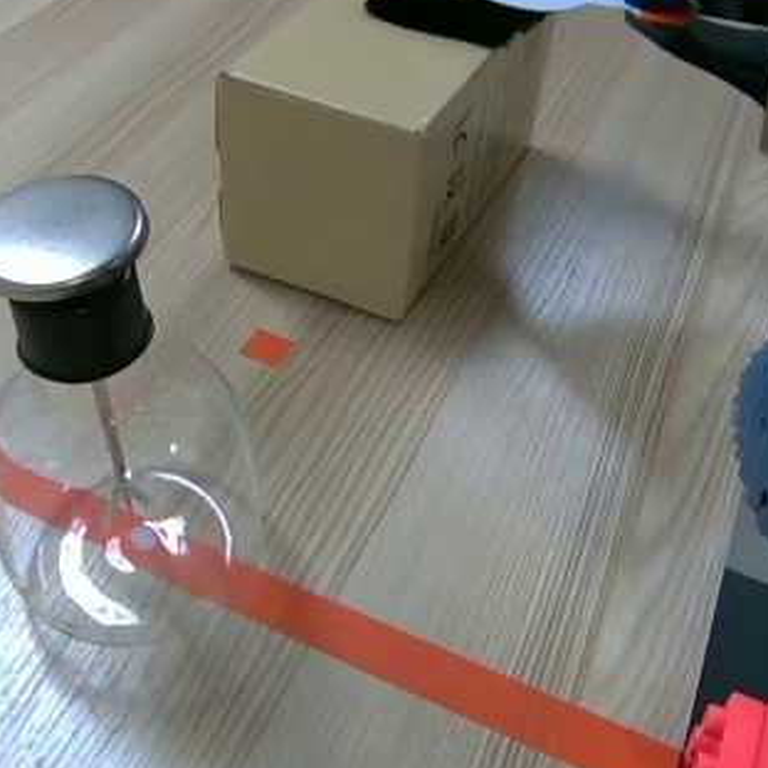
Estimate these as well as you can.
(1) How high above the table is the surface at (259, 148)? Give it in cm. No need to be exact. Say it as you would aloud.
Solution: seven centimetres
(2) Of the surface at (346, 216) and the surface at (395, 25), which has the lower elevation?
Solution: the surface at (346, 216)
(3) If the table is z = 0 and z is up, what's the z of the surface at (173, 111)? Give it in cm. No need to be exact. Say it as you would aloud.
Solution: zero centimetres
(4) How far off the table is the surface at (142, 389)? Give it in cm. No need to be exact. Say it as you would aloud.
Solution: ten centimetres
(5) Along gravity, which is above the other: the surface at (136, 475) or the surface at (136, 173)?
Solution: the surface at (136, 475)
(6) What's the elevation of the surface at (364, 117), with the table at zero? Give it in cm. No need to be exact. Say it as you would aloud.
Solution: ten centimetres
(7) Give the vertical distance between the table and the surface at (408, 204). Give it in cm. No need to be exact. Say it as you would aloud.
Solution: seven centimetres
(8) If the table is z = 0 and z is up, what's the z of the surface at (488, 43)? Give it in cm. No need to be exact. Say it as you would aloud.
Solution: ten centimetres
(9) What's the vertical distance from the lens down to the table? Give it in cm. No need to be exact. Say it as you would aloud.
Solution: thirty-one centimetres
